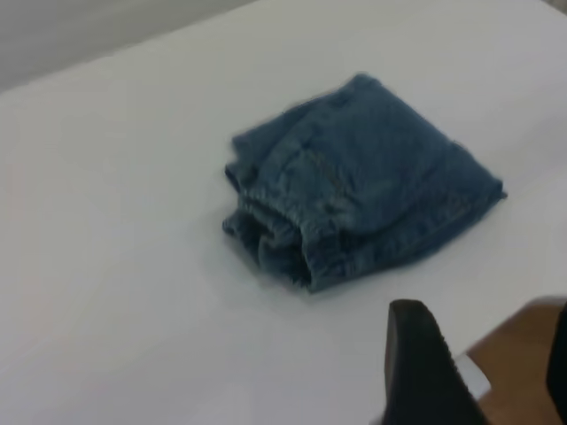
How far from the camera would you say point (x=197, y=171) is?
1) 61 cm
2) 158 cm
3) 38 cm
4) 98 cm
1
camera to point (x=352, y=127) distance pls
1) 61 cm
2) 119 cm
1
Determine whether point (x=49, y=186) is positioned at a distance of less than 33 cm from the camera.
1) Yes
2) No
2
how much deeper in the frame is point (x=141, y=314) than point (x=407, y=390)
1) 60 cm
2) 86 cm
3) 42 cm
3
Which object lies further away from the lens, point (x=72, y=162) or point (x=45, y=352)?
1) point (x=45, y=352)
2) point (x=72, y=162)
2
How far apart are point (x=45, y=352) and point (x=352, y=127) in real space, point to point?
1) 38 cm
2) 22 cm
1
